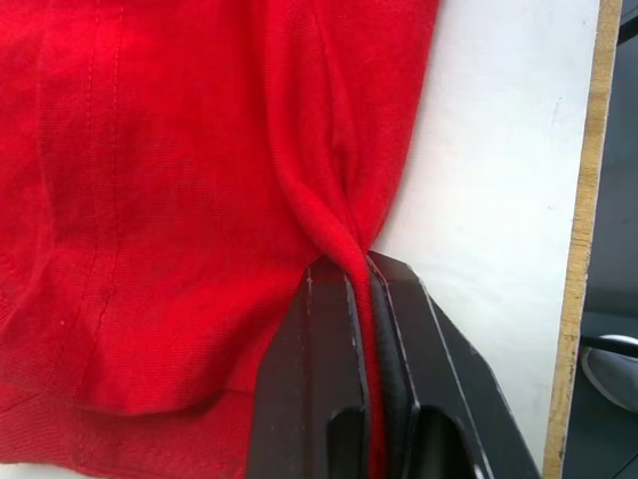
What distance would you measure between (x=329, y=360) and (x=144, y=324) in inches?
1.90

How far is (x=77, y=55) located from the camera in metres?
0.100

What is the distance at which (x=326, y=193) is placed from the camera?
0.303ft

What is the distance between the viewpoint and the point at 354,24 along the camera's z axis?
0.342 ft

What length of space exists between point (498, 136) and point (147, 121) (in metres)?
0.079

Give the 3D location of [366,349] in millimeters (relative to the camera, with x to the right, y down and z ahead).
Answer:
(8, 18, 73)

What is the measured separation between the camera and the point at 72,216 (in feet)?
0.328

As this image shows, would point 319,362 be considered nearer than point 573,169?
Yes

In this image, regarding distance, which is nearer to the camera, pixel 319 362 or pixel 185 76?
pixel 319 362

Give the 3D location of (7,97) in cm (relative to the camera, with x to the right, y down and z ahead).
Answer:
(-7.7, -3.5, 10.6)

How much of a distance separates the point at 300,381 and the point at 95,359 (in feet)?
0.172

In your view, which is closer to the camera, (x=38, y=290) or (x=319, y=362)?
(x=319, y=362)

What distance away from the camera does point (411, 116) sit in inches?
3.94

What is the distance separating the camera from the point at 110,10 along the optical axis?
0.340ft

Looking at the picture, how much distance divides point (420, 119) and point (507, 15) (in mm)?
34

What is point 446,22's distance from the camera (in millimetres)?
104

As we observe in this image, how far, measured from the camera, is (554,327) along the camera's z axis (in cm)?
9.0

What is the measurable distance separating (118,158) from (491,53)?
0.090 m

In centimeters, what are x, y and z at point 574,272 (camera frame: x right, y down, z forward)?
(5.1, 0.7, 9.2)

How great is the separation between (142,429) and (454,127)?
9.4 cm

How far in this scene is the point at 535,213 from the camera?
0.097m
